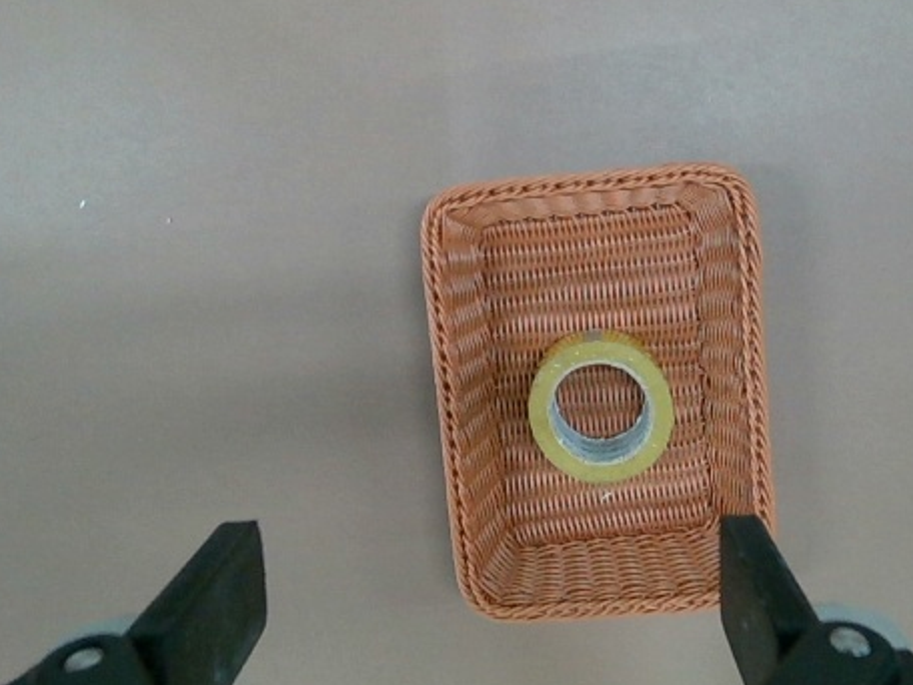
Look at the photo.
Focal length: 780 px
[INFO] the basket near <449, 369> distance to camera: 58.4 centimetres
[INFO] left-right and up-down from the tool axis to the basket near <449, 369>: 5.6 centimetres left, 7.9 centimetres down
